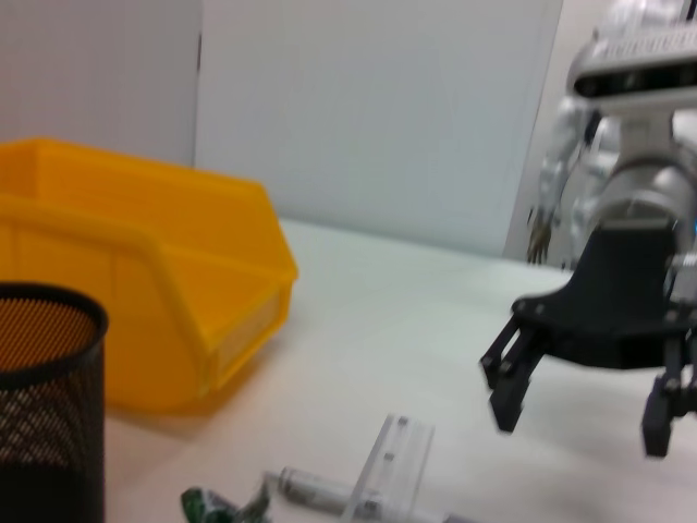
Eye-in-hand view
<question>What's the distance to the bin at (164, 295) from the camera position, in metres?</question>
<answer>~0.348 metres</answer>
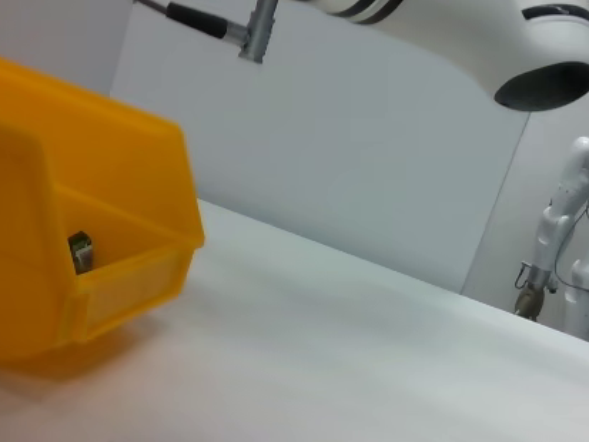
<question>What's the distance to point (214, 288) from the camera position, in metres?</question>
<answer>~0.627 metres</answer>
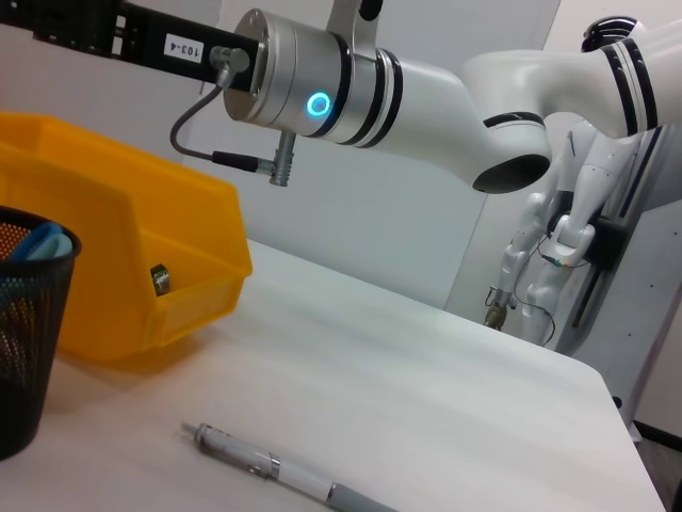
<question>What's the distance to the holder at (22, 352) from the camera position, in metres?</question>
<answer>~0.298 metres</answer>
